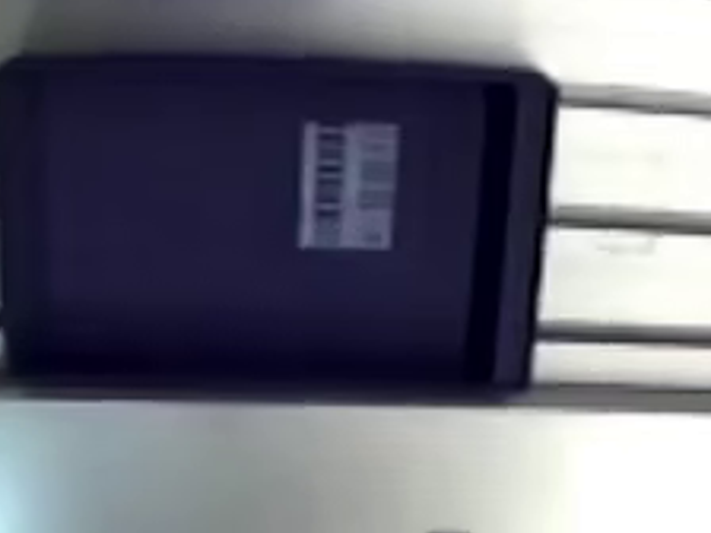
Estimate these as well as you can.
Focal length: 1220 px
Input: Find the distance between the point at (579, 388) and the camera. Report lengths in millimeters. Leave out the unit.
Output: 512
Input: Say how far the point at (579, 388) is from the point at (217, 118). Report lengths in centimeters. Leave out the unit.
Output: 18.9
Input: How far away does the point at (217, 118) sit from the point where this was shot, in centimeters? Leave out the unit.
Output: 46.7
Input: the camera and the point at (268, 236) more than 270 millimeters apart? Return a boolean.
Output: true
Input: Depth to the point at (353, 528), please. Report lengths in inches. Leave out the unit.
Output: 20.4
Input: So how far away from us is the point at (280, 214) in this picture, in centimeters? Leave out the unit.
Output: 47.9
